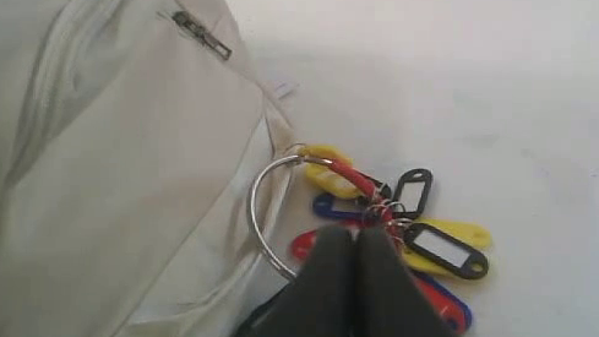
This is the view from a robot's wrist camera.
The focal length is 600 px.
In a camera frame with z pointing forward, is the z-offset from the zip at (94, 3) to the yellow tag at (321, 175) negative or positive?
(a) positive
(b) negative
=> a
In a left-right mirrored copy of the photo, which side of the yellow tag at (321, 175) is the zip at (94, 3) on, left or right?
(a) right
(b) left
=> a
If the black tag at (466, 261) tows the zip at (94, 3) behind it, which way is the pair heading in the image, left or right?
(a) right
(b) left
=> a
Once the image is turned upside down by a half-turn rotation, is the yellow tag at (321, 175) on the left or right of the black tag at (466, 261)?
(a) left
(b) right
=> b
